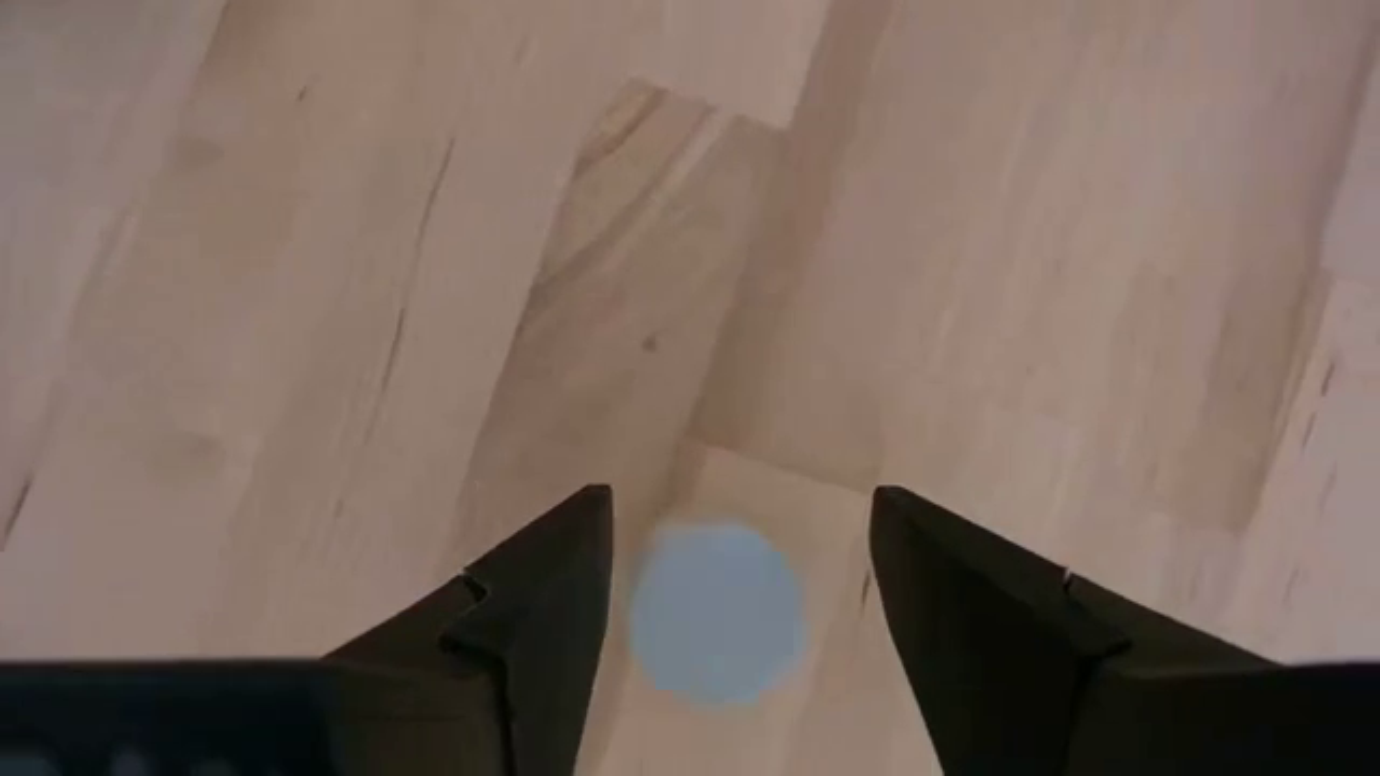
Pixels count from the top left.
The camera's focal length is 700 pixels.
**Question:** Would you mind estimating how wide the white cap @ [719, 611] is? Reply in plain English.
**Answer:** The true width of the white cap @ [719, 611] is 3.8cm.

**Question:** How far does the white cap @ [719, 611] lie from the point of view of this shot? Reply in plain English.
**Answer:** The distance from the camera to the white cap @ [719, 611] is 14.9cm.

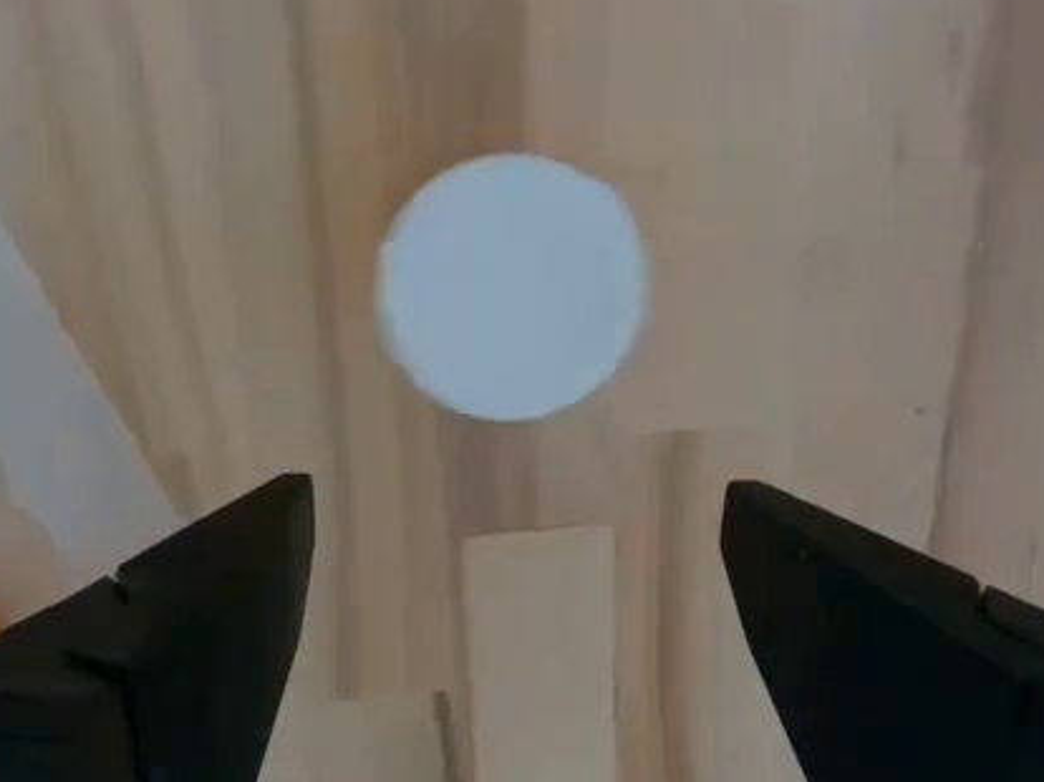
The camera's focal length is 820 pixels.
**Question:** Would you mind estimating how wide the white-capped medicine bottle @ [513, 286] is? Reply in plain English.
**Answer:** The true width of the white-capped medicine bottle @ [513, 286] is 4.7cm.

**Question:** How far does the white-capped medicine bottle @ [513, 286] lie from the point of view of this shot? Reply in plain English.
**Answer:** The distance from the camera to the white-capped medicine bottle @ [513, 286] is 14.2cm.

